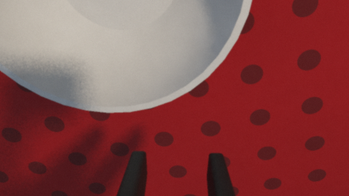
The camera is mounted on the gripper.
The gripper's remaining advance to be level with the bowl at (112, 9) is 0.069 meters.
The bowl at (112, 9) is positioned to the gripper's left.
